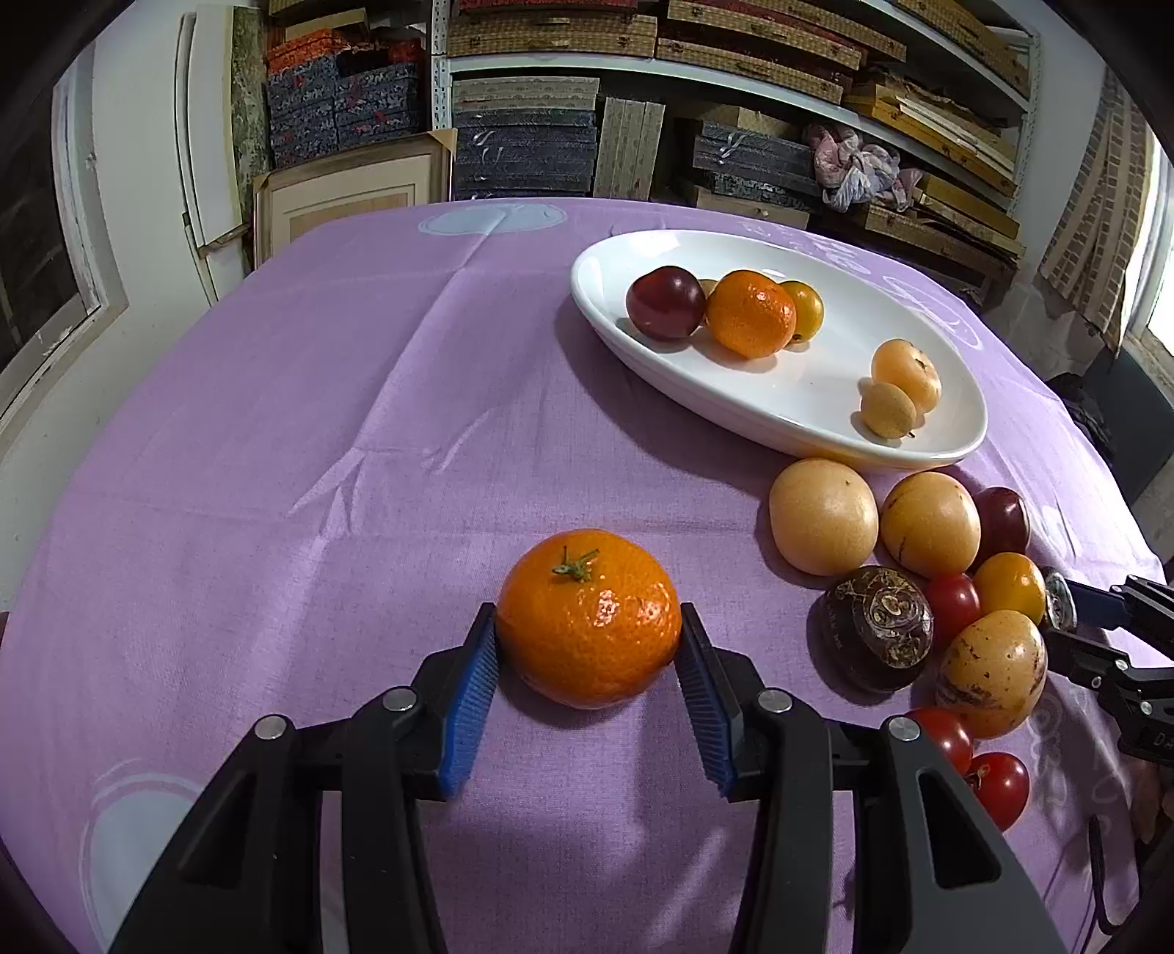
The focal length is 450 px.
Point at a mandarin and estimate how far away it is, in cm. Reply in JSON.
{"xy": [588, 616], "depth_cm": 9.6}
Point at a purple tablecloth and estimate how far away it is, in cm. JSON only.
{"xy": [330, 439], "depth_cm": 18.0}
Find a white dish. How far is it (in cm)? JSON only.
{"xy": [946, 410], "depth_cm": 19.9}
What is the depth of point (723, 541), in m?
0.157
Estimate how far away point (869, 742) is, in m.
0.068
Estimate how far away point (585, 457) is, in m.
0.181
